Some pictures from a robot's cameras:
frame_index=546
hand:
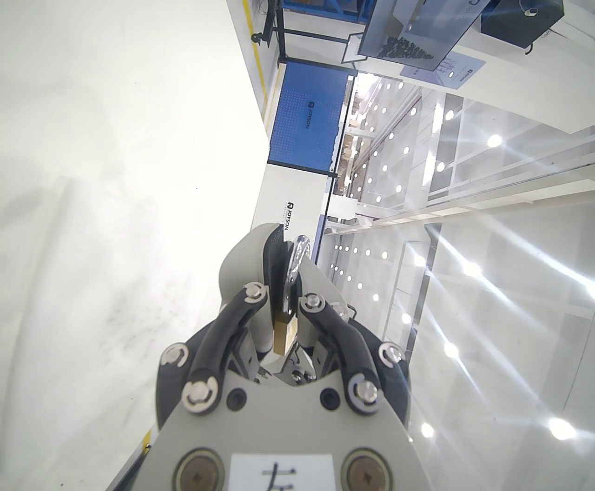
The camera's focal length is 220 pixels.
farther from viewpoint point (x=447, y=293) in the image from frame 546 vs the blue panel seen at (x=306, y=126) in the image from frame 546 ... point (x=447, y=293) in the image from frame 546
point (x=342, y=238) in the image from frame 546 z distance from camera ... 712 cm
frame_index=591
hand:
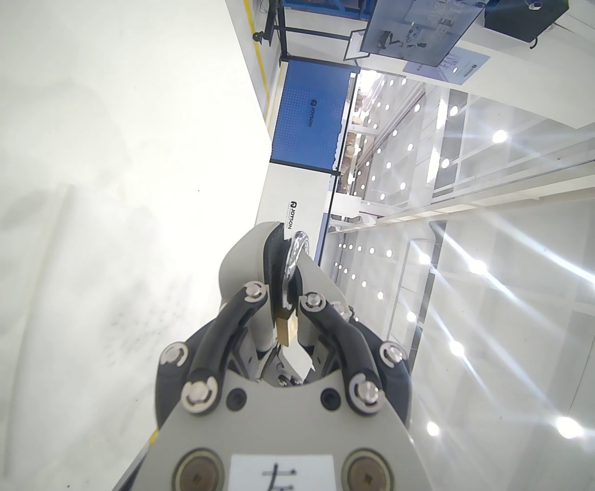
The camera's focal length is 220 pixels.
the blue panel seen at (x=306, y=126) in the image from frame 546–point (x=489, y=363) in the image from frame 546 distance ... 444 cm
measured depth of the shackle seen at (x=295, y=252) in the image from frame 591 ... 12 cm
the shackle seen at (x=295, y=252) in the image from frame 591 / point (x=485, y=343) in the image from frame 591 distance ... 476 cm
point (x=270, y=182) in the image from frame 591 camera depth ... 290 cm
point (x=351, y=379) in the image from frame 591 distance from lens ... 6 cm
